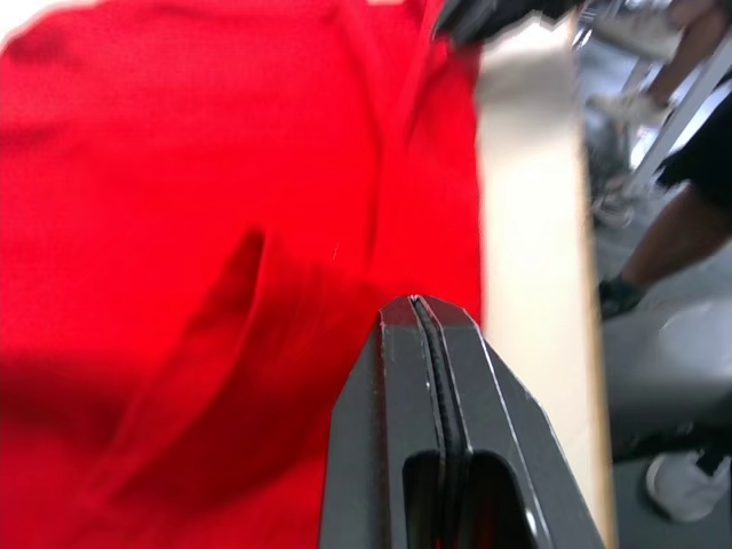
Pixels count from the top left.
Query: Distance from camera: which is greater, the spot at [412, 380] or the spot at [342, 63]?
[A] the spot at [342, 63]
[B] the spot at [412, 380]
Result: [A]
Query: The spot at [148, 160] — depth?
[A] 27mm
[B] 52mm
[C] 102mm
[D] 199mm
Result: [D]
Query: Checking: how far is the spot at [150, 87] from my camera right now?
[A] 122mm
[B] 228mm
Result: [B]
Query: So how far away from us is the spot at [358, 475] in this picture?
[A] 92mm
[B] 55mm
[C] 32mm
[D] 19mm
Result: [B]
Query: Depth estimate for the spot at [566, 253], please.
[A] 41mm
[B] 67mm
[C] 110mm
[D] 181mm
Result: [D]
